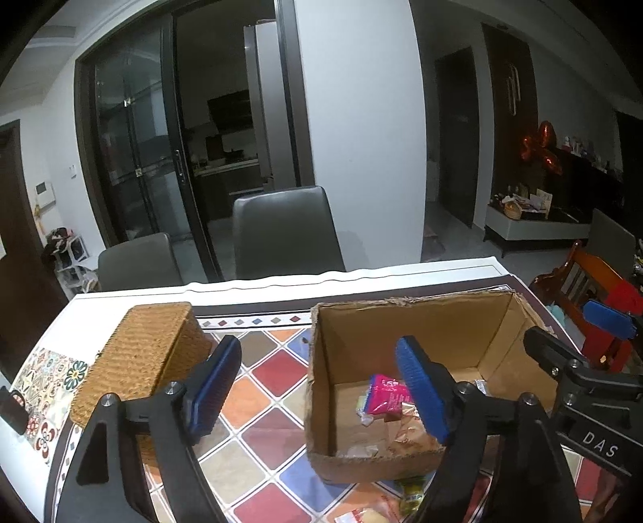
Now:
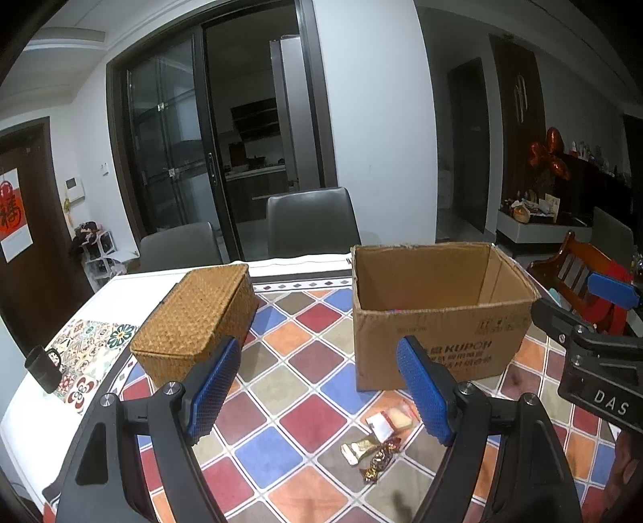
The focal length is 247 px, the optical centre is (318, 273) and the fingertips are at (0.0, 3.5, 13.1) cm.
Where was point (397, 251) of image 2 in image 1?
[382, 309]
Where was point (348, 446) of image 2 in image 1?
out of view
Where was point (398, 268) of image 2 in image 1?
[382, 329]
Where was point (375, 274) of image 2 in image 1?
[348, 337]
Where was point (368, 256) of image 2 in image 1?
[338, 317]
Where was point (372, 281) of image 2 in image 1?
[344, 344]
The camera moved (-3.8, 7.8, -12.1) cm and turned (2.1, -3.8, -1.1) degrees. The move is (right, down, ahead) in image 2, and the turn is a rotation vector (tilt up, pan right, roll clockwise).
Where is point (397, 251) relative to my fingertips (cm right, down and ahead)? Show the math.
Same point in image 1: (382, 309)
Lens distortion: small
Without the rotation = (382, 309) rotated by (-2.1, 3.8, 1.1) degrees = (399, 321)
Parallax in y = 321 − 251 = 70 px
Pixels from centre = 321 − 273 = 48 px
Depth = (focal length × move down − pixels from centre × move ahead) / parallax = (247 × 7.8 − 48 × (-12.1)) / 70 = (1926.6 − (-580.8)) / 70 = 2507.4 / 70 = 35.8 cm
Right of the camera ≈ 12.0 cm
Down from the camera ≈ -3.3 cm
From the fingertips = (right, down, depth) − fingertips = (12.0, -3.3, 35.8) − (0.0, 3.5, 13.1) = (12.0, -6.8, 22.7) cm
Between the fingers? no
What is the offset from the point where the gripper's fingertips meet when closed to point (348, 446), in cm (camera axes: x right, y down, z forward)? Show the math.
Same point in image 1: out of view, so can't triangulate
Depth by eye ≈ 24.3 cm
Right of the camera ≈ 3.6 cm
Down from the camera ≈ 20.7 cm
From the fingertips = (right, down, depth) − fingertips = (3.6, 20.7, 24.3) − (0.0, 3.5, 13.1) = (3.6, 17.2, 11.2) cm
Between the fingers? no
